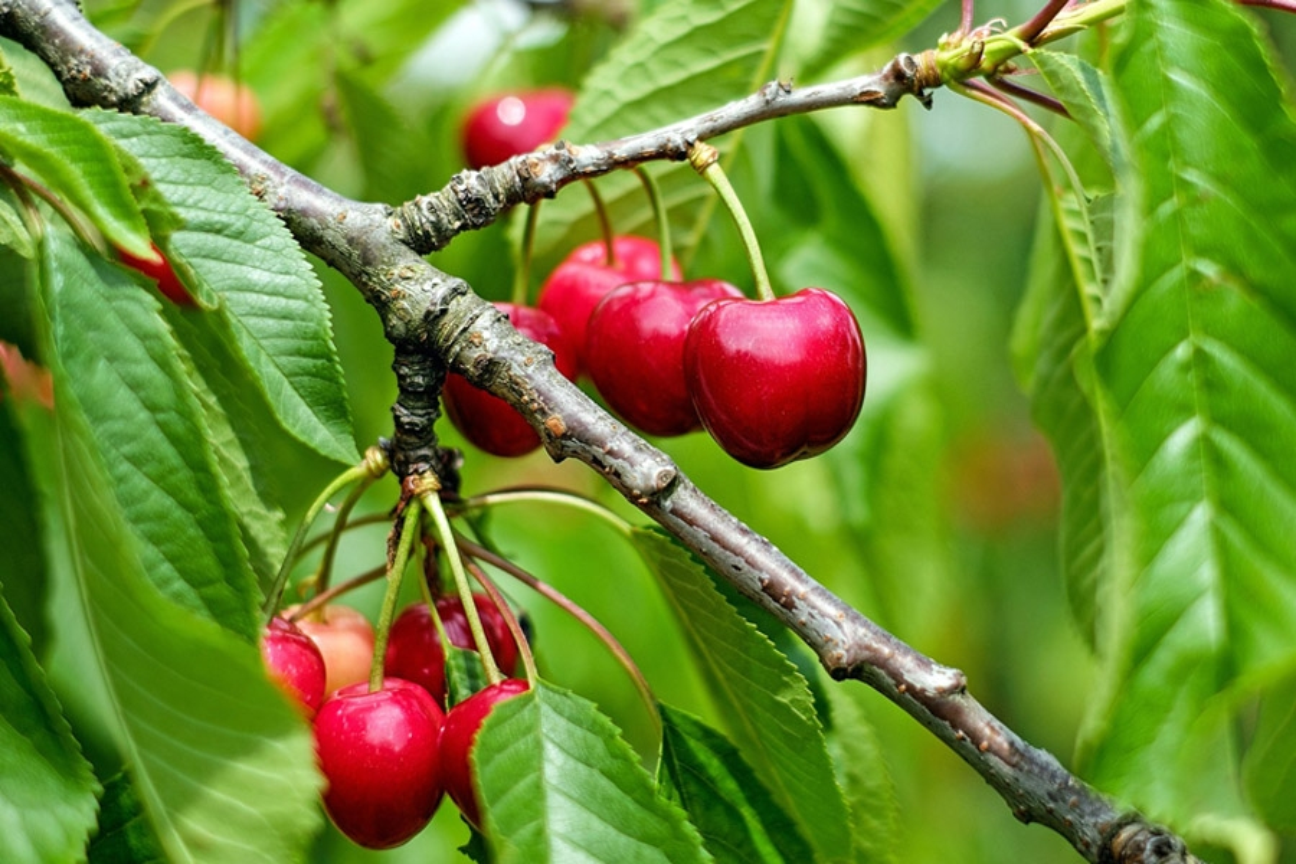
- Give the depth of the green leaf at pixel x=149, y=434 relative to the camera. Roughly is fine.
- 25 centimeters
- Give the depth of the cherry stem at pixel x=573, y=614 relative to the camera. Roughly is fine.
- 32 centimeters
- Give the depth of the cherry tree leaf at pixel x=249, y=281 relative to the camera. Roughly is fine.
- 27 centimeters
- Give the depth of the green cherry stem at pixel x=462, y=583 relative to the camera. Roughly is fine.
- 29 centimeters
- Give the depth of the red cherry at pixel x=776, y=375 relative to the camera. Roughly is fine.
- 29 centimeters
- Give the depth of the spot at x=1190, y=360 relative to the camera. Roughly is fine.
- 26 centimeters
